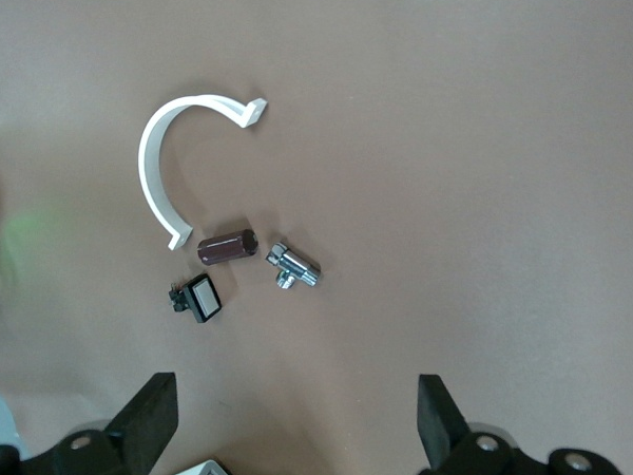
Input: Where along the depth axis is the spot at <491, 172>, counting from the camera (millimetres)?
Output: around 351 millimetres
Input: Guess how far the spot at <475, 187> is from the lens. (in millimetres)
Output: around 359 millimetres
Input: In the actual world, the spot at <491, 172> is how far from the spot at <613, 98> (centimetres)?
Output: around 10.0 centimetres
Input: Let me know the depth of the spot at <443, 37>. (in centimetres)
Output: around 32.7 centimetres
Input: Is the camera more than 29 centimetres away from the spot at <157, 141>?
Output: yep
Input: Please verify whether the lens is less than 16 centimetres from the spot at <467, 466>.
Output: yep
